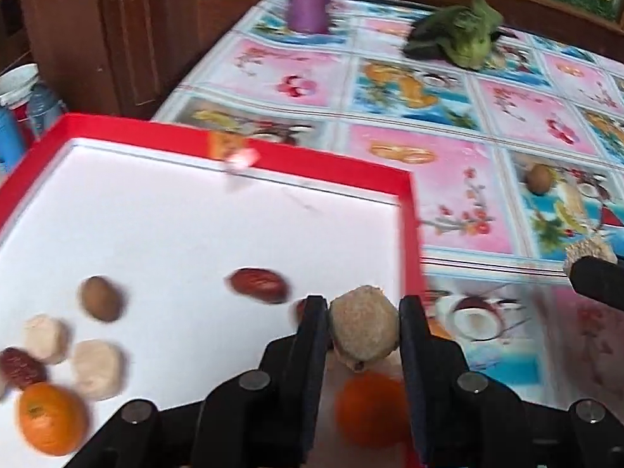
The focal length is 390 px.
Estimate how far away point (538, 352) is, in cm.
19.9
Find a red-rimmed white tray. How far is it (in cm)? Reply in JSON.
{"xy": [251, 164], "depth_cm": 25.1}
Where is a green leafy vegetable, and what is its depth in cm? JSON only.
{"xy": [460, 37], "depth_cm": 43.1}
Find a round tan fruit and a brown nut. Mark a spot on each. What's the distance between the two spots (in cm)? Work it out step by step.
Round tan fruit: at (365, 327), depth ~ 11.2 cm
Brown nut: at (100, 297), depth ~ 15.0 cm
Offset across the image ~ 12.3 cm
Depth offset = 15.0 - 11.2 = 3.8 cm
Distance = sqrt(offset across the image**2 + depth offset**2) = sqrt(12.3**2 + 3.8**2) = 12.9 cm
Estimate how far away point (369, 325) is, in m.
0.112
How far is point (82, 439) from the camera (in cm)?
11.1
